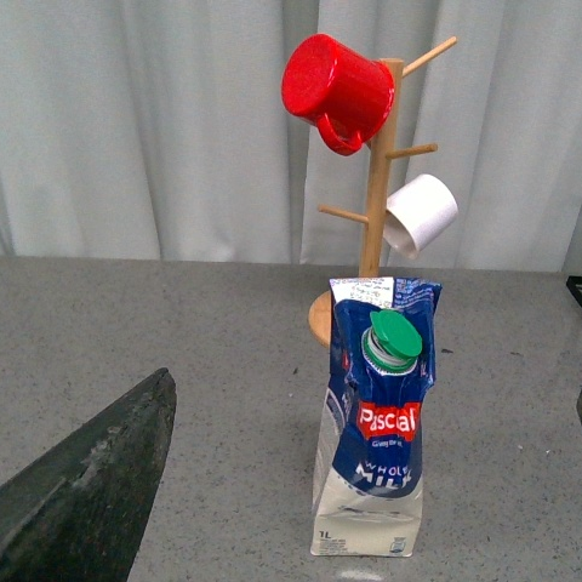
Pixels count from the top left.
Query: How far must the jaws travel forward to reach the level of the milk at (x=375, y=437), in cm? Reply in plain English.
Result: Along where the gripper points, the separation between its tips and the milk at (x=375, y=437) is 10.4cm.
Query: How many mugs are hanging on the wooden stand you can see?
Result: There are two mugs on the stand.
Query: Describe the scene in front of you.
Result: A carton and a wooden stand with mugs hanging from it are on a speckled grey surface, with a pale curtain behind them. The carton is blue and white with a green cap, and it stands in front of the wooden stand. Dark gripper parts show at the edges of the view.
Query: How far forward, along the gripper's axis, is the red mug at (x=336, y=89) from the tips of the jaws, in cm? Reply in plain English.
Result: Projected onto the approach axis, the distance from the fingertips to the red mug at (x=336, y=89) comes to 32.8cm.
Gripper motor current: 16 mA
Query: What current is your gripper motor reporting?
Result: 16 mA
Query: Shift needed to aim at the red mug at (x=336, y=89), excluding any forward motion, in cm? Reply in plain English.
Result: The sideways and vertical offset from the gripper's axis to the red mug at (x=336, y=89) is 0.3cm left and 2.0cm up.
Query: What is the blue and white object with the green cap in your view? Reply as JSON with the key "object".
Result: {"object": "milk carton"}
